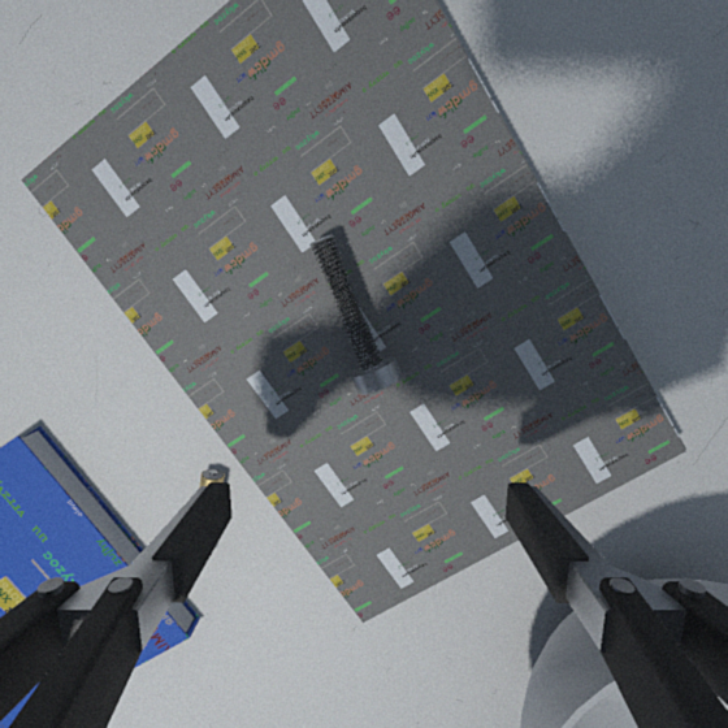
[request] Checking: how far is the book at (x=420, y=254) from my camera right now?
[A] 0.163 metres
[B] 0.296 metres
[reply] [A] 0.163 metres
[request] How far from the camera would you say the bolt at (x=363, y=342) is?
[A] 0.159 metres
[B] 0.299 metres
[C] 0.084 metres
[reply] [A] 0.159 metres
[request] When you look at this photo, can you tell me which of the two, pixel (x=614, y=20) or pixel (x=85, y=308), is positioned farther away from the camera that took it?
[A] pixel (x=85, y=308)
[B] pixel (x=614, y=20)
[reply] [A] pixel (x=85, y=308)
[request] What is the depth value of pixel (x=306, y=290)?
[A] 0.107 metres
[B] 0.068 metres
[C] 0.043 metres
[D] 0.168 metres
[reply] [D] 0.168 metres
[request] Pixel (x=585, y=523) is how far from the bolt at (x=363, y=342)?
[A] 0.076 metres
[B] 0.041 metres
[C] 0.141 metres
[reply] [C] 0.141 metres
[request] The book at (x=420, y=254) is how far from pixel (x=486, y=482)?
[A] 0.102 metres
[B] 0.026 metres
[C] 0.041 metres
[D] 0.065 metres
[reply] [A] 0.102 metres
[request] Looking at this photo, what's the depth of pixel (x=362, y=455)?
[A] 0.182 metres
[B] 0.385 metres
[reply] [A] 0.182 metres
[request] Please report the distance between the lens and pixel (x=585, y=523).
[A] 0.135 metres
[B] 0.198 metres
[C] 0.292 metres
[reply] [B] 0.198 metres
